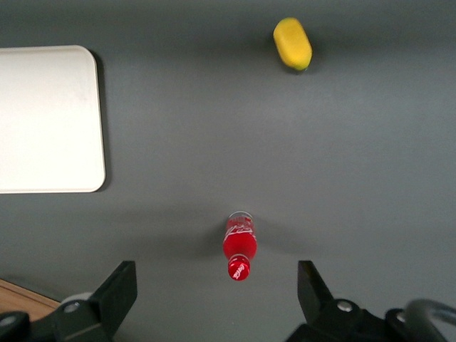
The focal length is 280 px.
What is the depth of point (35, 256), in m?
0.55
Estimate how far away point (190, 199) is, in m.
0.52
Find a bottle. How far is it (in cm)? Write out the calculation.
Location: (239, 242)
Edges: (223, 246), (256, 246)
Apparent size = 256 − 223 = 33 px
True size ≈ 4.9 cm
Distance = focal length × true size ÷ apparent size = 280 × 4.9 ÷ 33 = 41.6 cm
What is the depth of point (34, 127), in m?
0.52
